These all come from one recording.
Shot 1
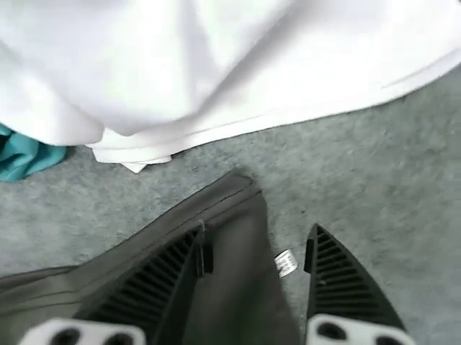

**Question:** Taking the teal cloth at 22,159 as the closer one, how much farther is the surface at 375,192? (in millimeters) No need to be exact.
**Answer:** 34mm

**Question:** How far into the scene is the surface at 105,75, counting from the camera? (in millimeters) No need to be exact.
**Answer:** 112mm

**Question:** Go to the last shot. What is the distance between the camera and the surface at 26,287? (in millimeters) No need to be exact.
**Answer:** 203mm

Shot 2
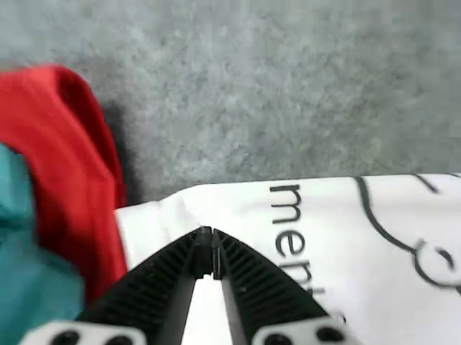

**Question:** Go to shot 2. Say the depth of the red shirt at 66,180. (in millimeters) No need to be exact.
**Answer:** 136mm

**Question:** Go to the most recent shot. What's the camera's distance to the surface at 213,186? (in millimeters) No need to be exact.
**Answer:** 144mm

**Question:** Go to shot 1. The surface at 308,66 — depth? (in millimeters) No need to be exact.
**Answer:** 170mm

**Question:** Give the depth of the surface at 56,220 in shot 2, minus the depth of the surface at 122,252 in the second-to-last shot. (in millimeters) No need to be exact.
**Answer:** -53mm

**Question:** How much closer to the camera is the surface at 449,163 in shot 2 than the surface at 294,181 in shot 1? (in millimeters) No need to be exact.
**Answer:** 57mm

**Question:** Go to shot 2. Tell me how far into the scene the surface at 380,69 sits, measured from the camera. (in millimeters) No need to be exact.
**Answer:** 133mm

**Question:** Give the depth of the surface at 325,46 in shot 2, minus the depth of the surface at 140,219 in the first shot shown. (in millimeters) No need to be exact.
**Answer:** -66mm

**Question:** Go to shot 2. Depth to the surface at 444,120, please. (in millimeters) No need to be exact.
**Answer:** 135mm

